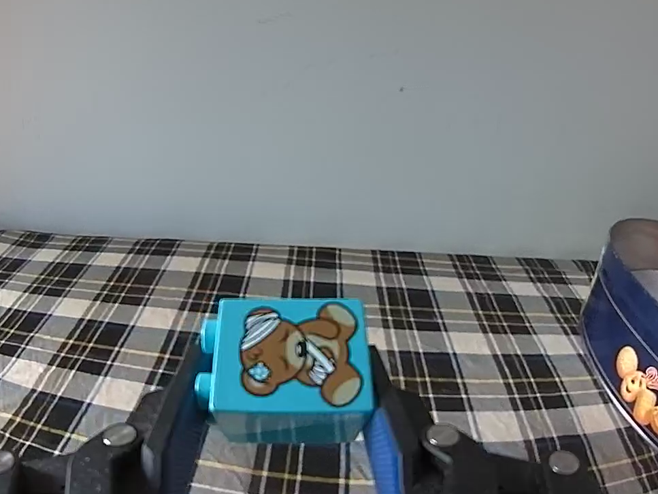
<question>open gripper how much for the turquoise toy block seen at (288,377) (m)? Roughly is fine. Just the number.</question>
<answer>0.04</answer>
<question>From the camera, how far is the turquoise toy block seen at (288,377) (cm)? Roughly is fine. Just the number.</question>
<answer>9</answer>
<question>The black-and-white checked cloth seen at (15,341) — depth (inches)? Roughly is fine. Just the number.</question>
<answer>9</answer>
